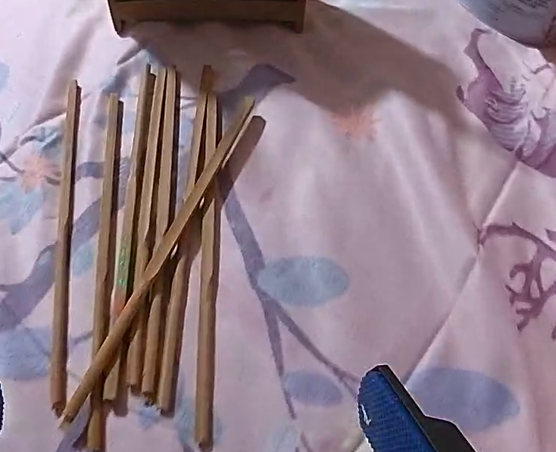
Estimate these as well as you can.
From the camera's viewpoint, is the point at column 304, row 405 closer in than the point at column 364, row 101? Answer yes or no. Yes.
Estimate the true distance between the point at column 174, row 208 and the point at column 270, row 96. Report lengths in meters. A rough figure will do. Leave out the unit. 0.10
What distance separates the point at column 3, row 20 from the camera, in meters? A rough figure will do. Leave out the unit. 0.32
